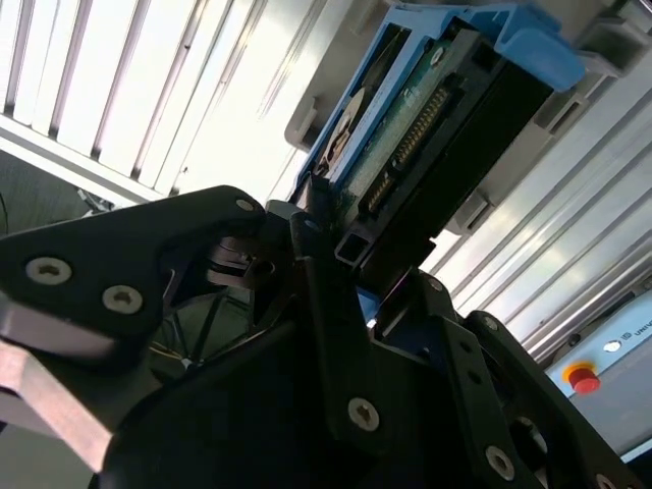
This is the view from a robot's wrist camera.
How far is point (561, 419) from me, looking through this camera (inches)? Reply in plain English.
Point (561, 419) has a depth from the camera of 3.7 in.
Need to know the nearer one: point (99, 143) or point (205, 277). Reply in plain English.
For point (99, 143) versus point (205, 277), closer to the camera is point (205, 277).
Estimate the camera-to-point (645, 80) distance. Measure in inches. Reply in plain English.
The distance between the lens and point (645, 80) is 13.4 in.
